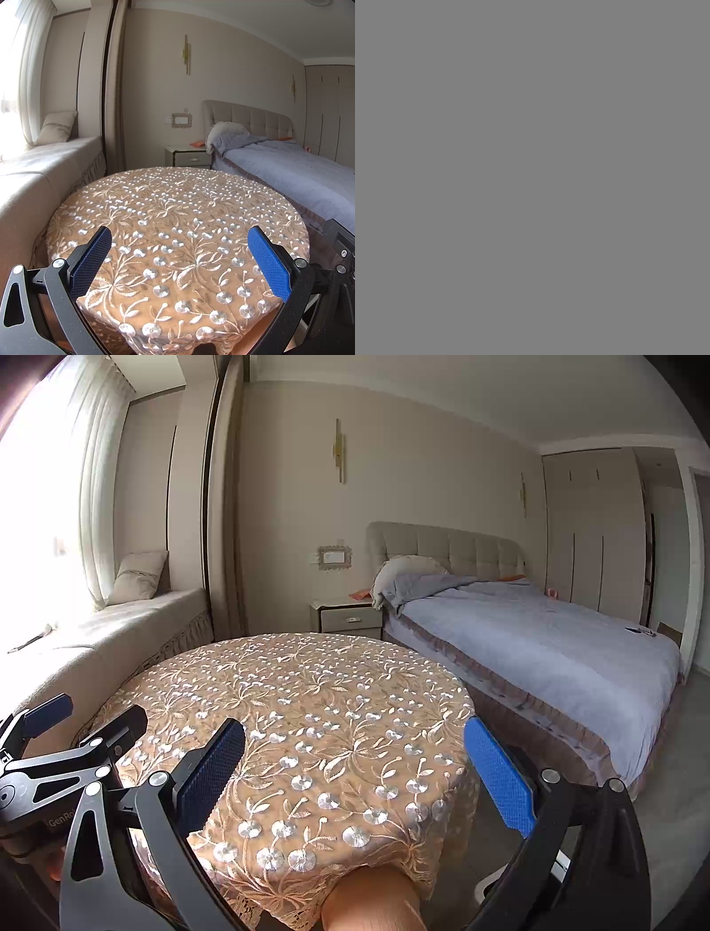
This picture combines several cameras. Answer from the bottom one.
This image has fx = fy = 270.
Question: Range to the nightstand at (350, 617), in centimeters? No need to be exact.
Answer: 185cm.

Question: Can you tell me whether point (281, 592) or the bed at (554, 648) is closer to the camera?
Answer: The bed at (554, 648).

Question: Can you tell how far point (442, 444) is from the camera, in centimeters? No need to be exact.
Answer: 200cm.

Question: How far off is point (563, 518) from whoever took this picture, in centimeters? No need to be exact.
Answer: 238cm.

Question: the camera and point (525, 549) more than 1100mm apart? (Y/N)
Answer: Y.

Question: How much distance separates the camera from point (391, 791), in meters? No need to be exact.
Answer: 0.26m.

